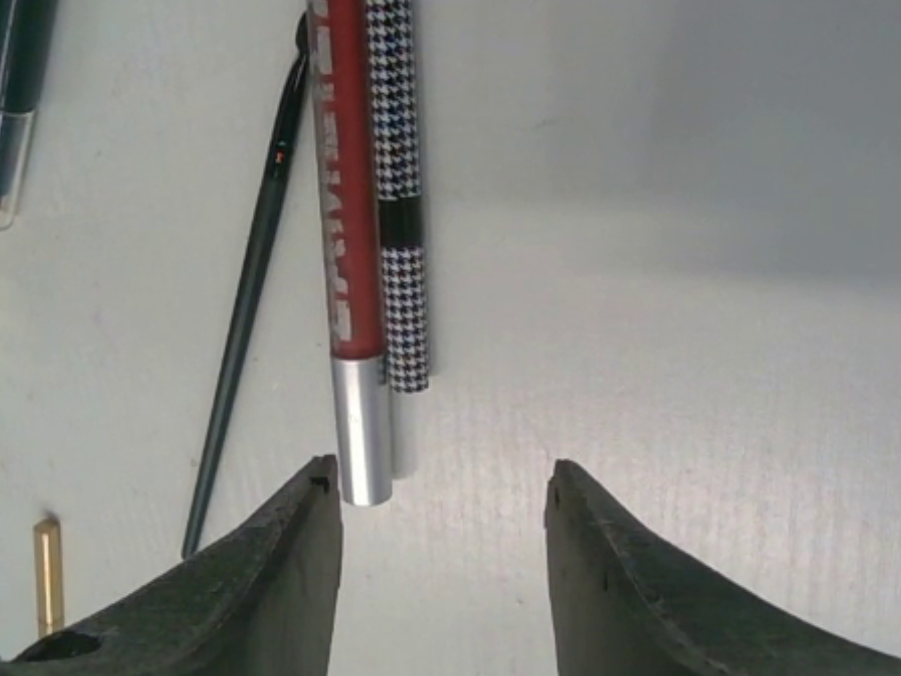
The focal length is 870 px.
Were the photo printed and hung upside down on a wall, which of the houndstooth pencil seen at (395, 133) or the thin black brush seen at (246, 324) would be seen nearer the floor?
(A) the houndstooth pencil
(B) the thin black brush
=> A
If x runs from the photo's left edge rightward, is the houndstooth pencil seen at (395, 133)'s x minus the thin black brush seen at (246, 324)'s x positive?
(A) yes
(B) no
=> A
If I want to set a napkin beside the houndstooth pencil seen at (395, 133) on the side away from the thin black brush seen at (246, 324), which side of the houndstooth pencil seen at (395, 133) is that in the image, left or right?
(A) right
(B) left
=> A
